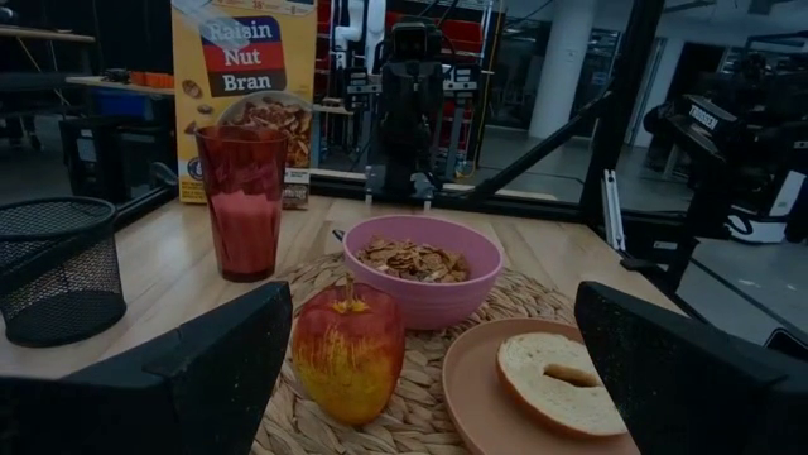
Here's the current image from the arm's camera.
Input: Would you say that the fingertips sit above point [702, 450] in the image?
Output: Yep
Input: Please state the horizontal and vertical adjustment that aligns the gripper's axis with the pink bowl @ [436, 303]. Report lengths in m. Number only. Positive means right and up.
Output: 0.013, -0.114
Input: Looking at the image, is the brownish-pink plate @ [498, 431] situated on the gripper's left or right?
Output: right
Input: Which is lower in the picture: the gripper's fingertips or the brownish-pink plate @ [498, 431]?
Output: The brownish-pink plate @ [498, 431]
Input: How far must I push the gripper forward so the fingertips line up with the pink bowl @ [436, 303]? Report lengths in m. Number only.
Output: 0.196
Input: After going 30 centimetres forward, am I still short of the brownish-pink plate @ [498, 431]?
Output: Nope
